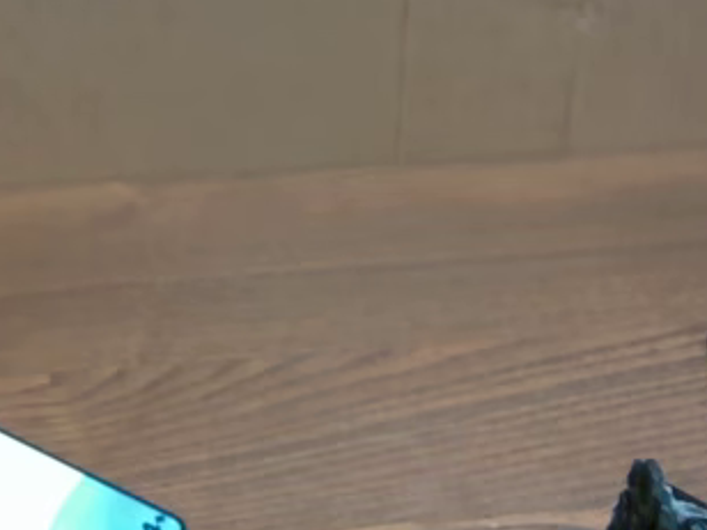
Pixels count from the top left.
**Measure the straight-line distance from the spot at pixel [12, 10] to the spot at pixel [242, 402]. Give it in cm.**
36.3 cm

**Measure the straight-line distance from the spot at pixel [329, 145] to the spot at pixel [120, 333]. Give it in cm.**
27.5 cm

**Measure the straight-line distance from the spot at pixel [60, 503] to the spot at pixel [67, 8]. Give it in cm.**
38.9 cm

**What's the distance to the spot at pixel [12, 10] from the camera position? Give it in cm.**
52.9 cm

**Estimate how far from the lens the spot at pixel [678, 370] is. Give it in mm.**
410 mm

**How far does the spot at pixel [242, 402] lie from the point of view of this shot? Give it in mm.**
374 mm

